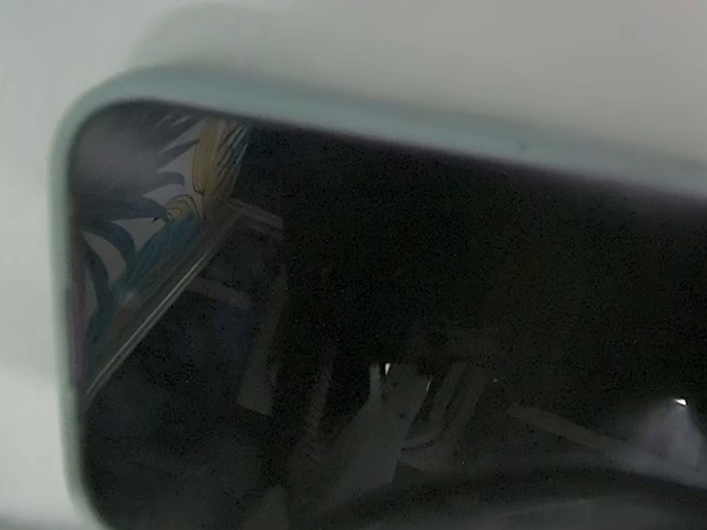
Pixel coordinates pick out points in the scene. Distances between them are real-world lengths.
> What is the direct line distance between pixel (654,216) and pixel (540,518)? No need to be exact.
0.05m
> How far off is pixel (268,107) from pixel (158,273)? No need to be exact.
0.03m
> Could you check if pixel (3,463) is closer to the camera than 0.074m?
nope
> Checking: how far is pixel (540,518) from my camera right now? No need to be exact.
0.10m
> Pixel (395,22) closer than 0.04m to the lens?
nope
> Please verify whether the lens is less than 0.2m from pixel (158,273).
yep
